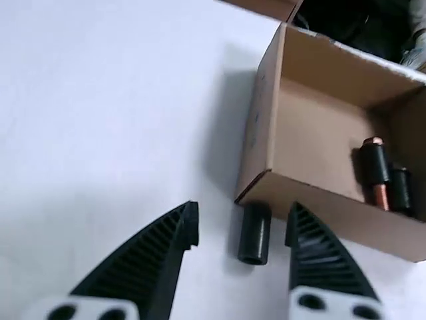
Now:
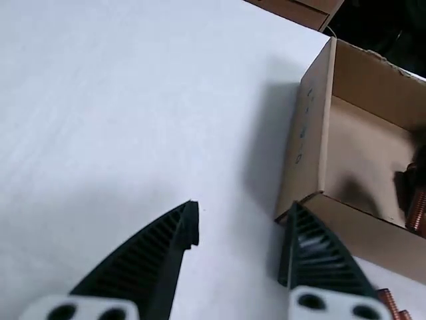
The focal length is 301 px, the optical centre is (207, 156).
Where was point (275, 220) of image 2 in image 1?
[235, 201]
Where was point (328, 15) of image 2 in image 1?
[295, 5]
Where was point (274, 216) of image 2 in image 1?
[234, 198]
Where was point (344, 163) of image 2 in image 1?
[302, 144]
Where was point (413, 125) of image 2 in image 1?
[367, 103]
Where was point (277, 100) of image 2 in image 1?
[235, 88]
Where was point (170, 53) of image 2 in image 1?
[125, 49]
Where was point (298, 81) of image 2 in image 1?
[256, 68]
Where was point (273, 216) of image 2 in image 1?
[234, 198]
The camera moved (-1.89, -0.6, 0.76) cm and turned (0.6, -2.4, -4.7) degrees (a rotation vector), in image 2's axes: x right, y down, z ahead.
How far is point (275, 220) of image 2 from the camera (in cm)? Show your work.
In image 1: (235, 201)
Lens distortion: small
Corrected for the turn = (235, 201) rotated by (-0.6, 2.4, 4.7) degrees = (244, 207)
Parallax in x = 244 − 275 = -31 px
Pixels from centre = 244 − 207 = 37 px
Depth = (focal length × move right − pixels from centre × move ahead) ÷ parallax = (301 × (-1.89) − 37 × 0.76) ÷ (-31) = (-568.89 − 28.12) ÷ (-31) = -597.01 ÷ (-31) = 19.3 cm
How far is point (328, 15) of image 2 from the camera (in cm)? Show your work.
In image 1: (295, 5)
Lens distortion: small
Corrected for the turn = (295, 5) rotated by (-0.6, 2.4, 4.7) degrees = (321, 15)
Parallax in x = 321 − 328 = -7 px, too small to triangulate
Depth ≈ 83.9 cm
